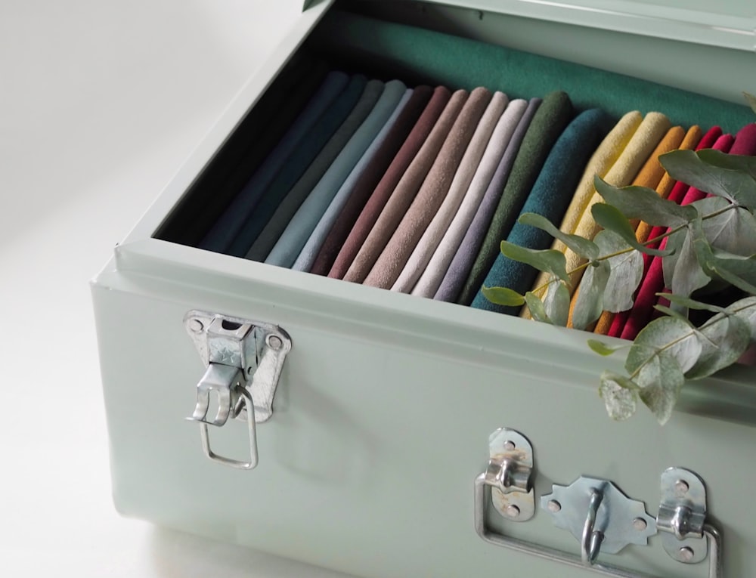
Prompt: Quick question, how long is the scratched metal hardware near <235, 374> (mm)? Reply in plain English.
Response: At full length, the scratched metal hardware near <235, 374> measures close to 75mm.

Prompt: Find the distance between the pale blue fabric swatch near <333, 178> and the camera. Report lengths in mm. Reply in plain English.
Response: From the viewpoint of this photo, the pale blue fabric swatch near <333, 178> is 1027mm away.

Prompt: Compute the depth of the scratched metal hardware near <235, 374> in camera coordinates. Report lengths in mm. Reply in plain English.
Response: The picture puts the scratched metal hardware near <235, 374> at a depth of 895mm.

